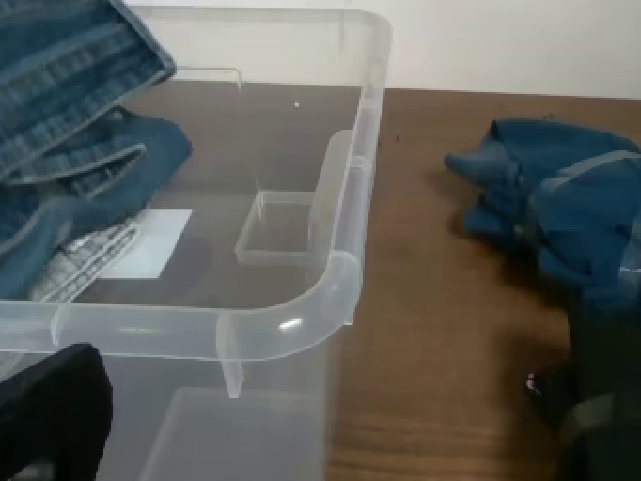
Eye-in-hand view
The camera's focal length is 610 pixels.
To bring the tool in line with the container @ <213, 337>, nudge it left.
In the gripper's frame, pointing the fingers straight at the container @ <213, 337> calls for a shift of 4.6 cm to the left and 3.2 cm down.
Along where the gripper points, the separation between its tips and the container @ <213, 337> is 4.5 cm.
